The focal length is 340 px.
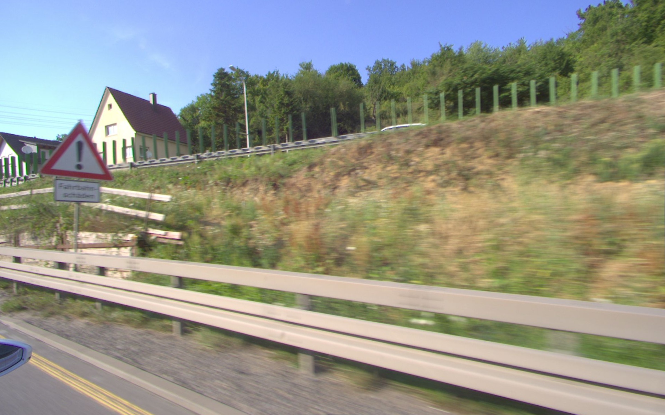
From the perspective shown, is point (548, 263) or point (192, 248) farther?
point (192, 248)

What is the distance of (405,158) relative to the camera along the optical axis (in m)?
11.1

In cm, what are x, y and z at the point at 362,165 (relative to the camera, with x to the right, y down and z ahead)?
(100, -156, 1145)

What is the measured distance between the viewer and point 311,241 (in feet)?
20.3

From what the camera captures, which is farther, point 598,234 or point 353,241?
point 353,241

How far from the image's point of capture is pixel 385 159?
1127cm

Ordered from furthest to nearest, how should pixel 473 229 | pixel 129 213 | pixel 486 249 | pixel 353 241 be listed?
pixel 129 213 > pixel 353 241 > pixel 473 229 > pixel 486 249

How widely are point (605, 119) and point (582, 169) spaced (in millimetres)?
2657

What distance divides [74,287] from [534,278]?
663cm

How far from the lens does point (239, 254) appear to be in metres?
6.99

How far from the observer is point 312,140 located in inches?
599

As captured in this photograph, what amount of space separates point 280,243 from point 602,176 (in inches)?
297

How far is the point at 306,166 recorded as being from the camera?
12752 millimetres

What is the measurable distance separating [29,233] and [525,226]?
14.1m

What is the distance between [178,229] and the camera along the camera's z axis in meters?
9.09

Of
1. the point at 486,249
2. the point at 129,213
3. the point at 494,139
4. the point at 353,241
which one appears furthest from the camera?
the point at 494,139

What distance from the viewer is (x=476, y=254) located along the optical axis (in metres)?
5.53

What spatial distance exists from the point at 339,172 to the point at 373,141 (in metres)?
1.62

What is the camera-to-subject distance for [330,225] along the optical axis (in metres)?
6.81

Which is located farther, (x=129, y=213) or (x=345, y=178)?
(x=345, y=178)

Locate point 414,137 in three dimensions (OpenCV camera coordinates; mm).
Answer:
(2709, -2442, 11345)

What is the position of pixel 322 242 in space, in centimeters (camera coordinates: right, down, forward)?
(-21, 54, 675)

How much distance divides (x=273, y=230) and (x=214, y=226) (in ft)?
7.19
